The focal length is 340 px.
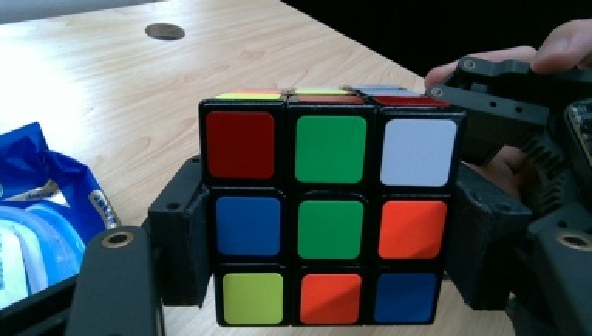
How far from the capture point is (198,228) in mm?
76

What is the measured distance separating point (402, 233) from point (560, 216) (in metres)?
0.08

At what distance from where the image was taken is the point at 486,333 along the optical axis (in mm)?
233

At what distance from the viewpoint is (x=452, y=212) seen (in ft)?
0.27

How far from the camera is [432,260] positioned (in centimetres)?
8.6

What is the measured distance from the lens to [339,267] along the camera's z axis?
0.09 metres

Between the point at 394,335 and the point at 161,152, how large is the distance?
0.738ft

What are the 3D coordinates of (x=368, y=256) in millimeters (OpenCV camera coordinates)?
(18, 22, 85)

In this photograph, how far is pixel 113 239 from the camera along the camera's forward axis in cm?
7.0

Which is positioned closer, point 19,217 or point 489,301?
point 489,301

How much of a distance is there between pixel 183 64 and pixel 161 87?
5.5 centimetres

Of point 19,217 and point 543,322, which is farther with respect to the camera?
point 19,217

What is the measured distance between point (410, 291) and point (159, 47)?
0.41 meters

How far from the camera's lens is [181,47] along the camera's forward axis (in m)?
0.41

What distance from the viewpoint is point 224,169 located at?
0.08m

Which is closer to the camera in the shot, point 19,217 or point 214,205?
point 214,205

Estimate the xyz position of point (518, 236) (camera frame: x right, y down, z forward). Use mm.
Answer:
(46, 14, 71)
